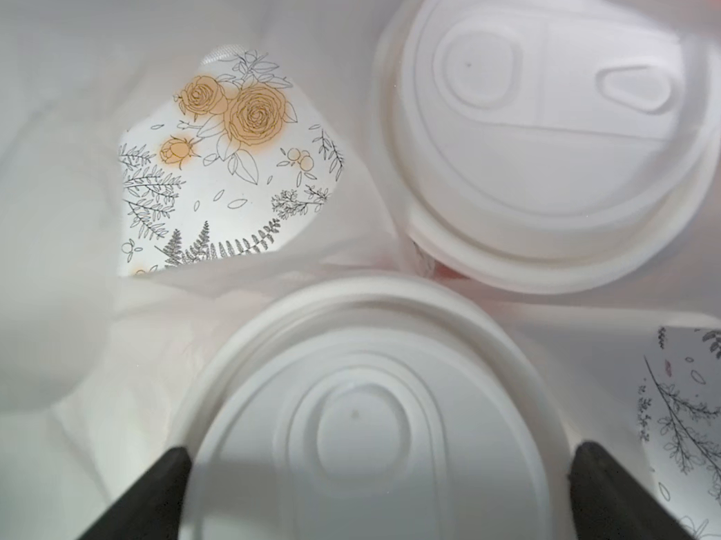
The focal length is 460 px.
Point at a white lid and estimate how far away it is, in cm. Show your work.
Position in the image: (378, 492)
Edges: (195, 448), (567, 445)
Size in pixels = sqrt((567 - 195)^2 + (448 - 445)^2) = 372 px
True size: about 7.2 cm
Depth = focal length * true size / size in pixels = 460 * 7.2 / 372 = 8.9 cm
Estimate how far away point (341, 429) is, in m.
0.09
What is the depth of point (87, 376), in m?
0.28
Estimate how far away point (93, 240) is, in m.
0.29
